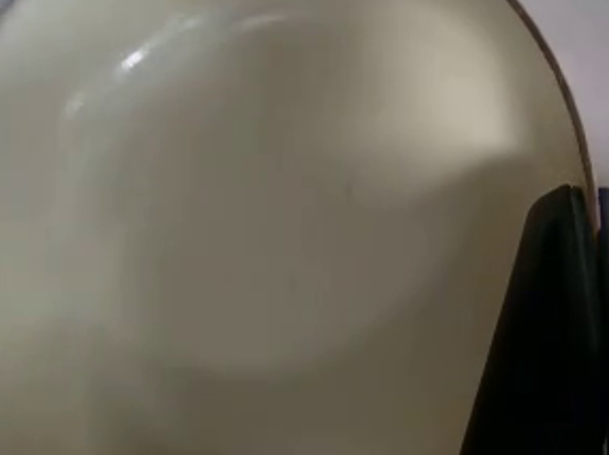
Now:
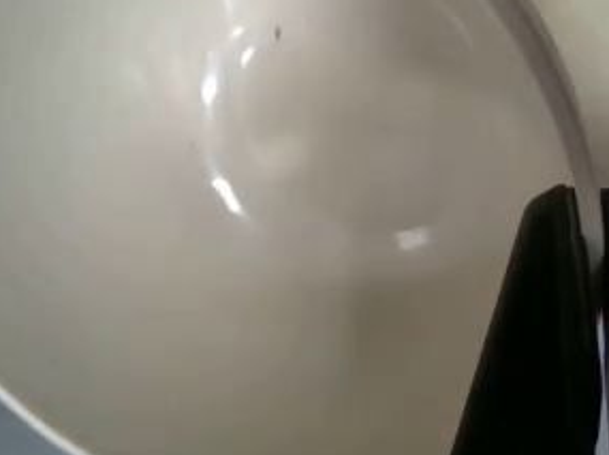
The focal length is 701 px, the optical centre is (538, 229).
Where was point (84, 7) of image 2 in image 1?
out of view
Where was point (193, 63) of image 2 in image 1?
out of view
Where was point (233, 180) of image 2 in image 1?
out of view
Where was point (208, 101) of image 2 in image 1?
out of view
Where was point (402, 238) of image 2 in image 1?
out of view
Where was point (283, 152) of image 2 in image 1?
out of view
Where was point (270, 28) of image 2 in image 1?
out of view
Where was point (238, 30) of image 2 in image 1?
out of view
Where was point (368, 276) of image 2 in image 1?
out of view
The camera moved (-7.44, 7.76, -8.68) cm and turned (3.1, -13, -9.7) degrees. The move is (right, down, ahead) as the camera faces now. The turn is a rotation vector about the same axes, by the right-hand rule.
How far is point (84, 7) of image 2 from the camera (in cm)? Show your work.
Match in image 1: out of view, so can't triangulate
Depth by eye ≈ 16.3 cm
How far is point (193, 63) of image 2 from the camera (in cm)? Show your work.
Match in image 1: out of view, so can't triangulate
Depth by eye ≈ 17.7 cm
